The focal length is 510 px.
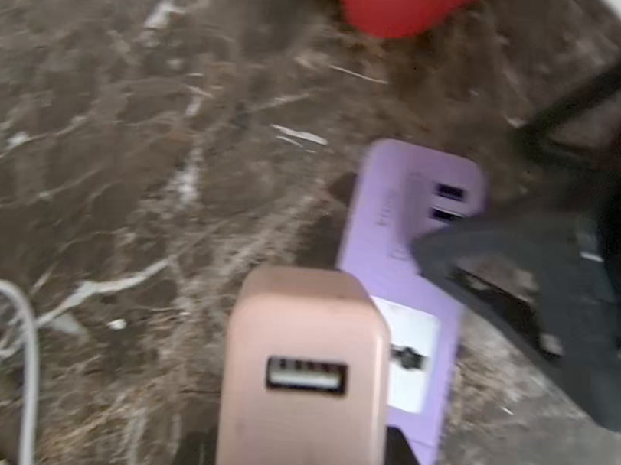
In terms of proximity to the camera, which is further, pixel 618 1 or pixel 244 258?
pixel 244 258

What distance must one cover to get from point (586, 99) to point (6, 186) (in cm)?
26.8

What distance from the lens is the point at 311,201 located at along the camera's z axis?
24.4 centimetres

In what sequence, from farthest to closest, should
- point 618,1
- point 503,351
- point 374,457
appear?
1. point 503,351
2. point 618,1
3. point 374,457

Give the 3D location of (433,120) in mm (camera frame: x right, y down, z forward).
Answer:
(59, -52, 247)

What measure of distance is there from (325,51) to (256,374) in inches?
7.99

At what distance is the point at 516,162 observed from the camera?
0.792 feet

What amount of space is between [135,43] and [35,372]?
0.519ft

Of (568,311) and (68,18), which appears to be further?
(68,18)

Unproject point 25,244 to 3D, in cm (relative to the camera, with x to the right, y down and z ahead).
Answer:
(-14.0, 0.4, 24.8)

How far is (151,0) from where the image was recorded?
0.265 metres

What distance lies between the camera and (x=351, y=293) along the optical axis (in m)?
0.089

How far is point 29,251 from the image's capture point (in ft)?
0.813

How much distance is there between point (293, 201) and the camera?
9.63 inches

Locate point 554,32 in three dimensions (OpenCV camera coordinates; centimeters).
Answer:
(12.0, -9.4, 25.0)

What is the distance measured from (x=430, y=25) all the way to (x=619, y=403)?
7.02 inches

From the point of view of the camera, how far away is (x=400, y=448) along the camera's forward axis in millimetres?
91

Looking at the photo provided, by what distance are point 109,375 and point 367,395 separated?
7.32 inches

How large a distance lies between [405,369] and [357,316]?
124 millimetres

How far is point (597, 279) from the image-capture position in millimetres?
124

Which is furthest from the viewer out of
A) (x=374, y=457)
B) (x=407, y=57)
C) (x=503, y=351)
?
(x=407, y=57)

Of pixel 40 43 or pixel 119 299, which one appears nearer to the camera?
pixel 119 299

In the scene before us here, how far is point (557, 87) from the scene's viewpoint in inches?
9.66
